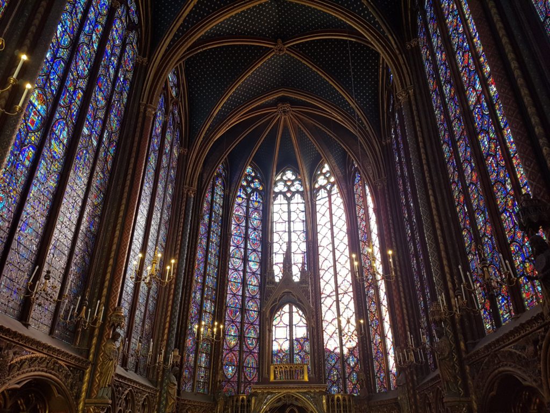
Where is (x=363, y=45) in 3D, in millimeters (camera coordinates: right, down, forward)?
(3722, -6776, 18844)

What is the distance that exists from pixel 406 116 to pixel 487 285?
21.9 ft

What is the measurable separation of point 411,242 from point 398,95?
4.99 meters

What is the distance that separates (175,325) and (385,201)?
31.7 feet

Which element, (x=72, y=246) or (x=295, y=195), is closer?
(x=72, y=246)

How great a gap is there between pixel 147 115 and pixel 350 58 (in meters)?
9.18

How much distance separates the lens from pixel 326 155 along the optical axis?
24266 millimetres

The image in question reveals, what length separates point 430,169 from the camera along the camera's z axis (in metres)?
12.6

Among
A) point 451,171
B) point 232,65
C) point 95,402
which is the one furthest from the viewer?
point 232,65

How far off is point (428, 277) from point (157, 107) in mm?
10543

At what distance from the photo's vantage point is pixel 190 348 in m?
19.0

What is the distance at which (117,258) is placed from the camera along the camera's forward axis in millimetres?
12133

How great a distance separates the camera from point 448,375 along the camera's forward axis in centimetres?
1032

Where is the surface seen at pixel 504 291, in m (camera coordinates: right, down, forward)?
(4.87, 1.81, 9.52)

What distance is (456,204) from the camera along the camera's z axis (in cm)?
1171

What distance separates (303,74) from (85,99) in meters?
11.9

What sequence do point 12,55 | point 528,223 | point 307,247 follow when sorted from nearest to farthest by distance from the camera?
point 528,223, point 12,55, point 307,247

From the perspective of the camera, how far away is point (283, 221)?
25.1 meters

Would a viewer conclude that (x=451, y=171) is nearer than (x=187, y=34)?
Yes

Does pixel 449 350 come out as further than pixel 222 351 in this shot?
No

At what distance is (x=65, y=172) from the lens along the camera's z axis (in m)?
10.5

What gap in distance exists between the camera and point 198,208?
842 inches

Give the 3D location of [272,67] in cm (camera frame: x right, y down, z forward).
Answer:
(-11, -645, 2080)
